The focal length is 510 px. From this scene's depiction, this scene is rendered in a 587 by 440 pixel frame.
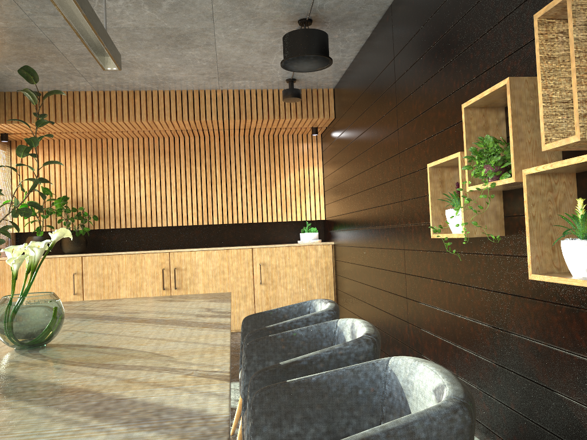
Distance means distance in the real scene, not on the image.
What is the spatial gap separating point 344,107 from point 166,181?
3172mm

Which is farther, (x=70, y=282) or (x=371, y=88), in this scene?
(x=70, y=282)

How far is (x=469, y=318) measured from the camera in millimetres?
3418

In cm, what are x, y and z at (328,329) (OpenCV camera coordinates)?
(19, 59, 275)

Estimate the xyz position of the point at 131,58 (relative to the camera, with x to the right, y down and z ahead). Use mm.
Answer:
(-1841, -1841, 5780)

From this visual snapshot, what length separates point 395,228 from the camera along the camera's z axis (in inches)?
190

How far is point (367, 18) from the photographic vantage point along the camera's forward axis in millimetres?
4996

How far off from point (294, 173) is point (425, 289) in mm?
4741

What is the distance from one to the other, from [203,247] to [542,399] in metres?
6.20

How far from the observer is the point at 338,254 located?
7492mm

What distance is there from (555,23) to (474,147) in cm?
68

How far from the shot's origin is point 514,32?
2.73m

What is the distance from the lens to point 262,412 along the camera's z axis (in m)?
1.84

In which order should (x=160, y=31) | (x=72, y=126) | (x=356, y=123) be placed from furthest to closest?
(x=72, y=126) → (x=356, y=123) → (x=160, y=31)

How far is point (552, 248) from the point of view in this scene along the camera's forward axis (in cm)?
226

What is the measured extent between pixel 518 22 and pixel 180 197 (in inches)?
246

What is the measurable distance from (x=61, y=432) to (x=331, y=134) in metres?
6.73

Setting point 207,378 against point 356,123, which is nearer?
point 207,378

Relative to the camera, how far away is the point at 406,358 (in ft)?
5.86

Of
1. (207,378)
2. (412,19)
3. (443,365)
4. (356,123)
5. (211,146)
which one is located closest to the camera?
(207,378)

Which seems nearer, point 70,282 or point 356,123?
point 356,123

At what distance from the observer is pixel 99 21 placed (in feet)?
12.1

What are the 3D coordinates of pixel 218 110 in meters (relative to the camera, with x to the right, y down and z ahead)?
(-1.05, -1.54, 7.13)
